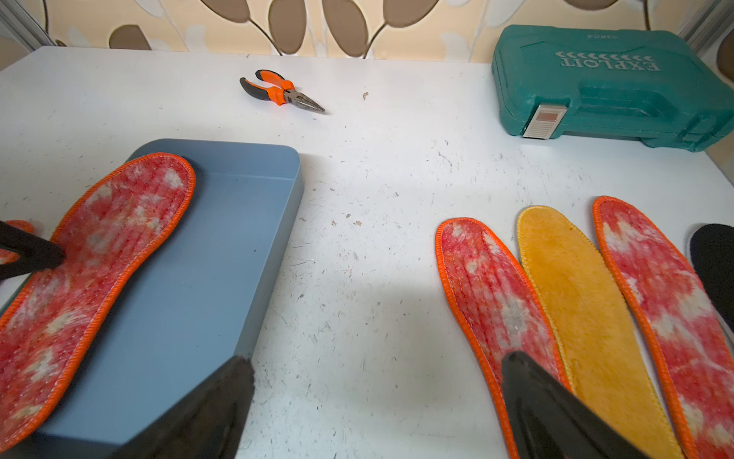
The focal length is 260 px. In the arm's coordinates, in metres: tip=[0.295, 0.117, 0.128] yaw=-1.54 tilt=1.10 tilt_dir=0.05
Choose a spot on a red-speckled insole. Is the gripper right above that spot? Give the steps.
Red-speckled insole: pixel (123, 217)
Where the gripper would land: (378, 399)
Error right in the image ~ -0.255 m
Error up in the image ~ 0.140 m
Image right, in the arm's axes = (cos(yaw), sin(yaw)) = (cos(-1.54), sin(-1.54)) = (0.031, -1.000)
Image up, in the arm's axes = (-sin(yaw), cos(yaw)) = (1.000, 0.031)
Move = error right * image right + error up * image up = -0.255 * (0.031, -1.000) + 0.140 * (1.000, 0.031) = (0.132, 0.259) m
Target = tip + move = (0.295, 0.117) + (0.132, 0.259) = (0.427, 0.376) m
Distance to move = sqrt(0.132**2 + 0.259**2) = 0.291 m
Lined up (within 0.02 m)? 0.291 >= 0.02, so no
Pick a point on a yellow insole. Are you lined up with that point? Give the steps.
Yellow insole: pixel (582, 300)
Where the gripper would land: (378, 399)
Error right in the image ~ 0.176 m
Error up in the image ~ 0.069 m
Image right, in the arm's axes = (cos(yaw), sin(yaw)) = (cos(-1.54), sin(-1.54)) = (0.031, -1.000)
Image up, in the arm's axes = (-sin(yaw), cos(yaw)) = (1.000, 0.031)
Move = error right * image right + error up * image up = 0.176 * (0.031, -1.000) + 0.069 * (1.000, 0.031) = (0.074, -0.174) m
Target = tip + move = (0.295, 0.117) + (0.074, -0.174) = (0.369, -0.057) m
Distance to move = sqrt(0.074**2 + (-0.174)**2) = 0.189 m
Lined up (within 0.02 m)? 0.189 >= 0.02, so no
